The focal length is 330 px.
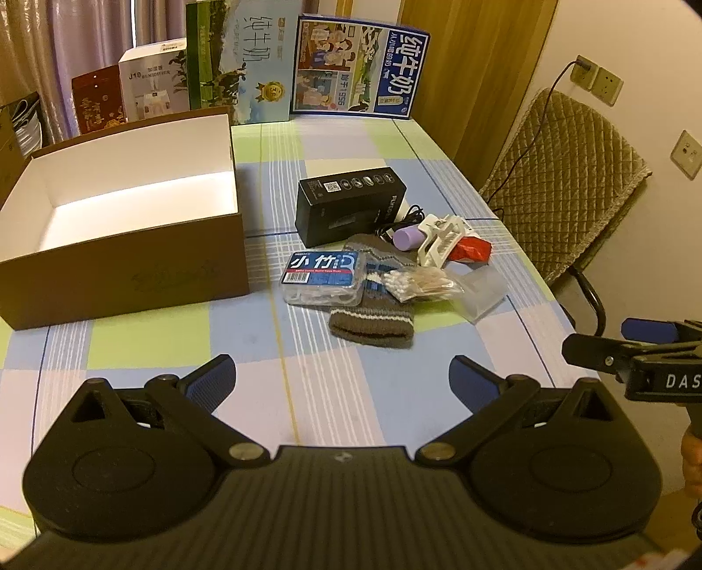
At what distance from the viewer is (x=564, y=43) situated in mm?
609

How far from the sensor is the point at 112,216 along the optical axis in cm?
39.4

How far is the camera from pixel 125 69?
406 millimetres

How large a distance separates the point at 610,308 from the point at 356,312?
0.83 m

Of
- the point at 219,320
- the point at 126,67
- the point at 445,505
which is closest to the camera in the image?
the point at 445,505

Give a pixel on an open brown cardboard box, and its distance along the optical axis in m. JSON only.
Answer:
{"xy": [131, 272], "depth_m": 0.265}

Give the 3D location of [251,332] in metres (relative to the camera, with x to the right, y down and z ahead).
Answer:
(-0.094, 0.056, 0.324)

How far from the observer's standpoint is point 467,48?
67.5 centimetres

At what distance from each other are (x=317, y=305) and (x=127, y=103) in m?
0.54

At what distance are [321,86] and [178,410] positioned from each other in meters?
0.70

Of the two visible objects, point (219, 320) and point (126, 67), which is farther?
point (126, 67)

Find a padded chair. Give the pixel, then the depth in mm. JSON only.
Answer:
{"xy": [566, 175], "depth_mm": 714}

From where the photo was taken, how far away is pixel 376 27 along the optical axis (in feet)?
1.71

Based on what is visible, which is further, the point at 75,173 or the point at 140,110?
the point at 140,110

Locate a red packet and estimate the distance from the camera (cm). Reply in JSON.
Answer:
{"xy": [472, 252], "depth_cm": 41.0}

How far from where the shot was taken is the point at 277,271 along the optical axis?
0.38 meters

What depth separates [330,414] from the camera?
0.922 ft

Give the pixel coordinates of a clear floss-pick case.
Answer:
(324, 278)

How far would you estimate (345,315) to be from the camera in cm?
32.6

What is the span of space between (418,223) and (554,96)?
705mm

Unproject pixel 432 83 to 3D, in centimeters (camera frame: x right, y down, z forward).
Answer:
(24.2, -52.5, 75.0)

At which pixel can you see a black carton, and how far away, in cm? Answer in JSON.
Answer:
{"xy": [348, 203], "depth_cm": 37.1}

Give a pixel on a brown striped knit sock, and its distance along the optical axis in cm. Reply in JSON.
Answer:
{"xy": [373, 319], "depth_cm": 32.6}
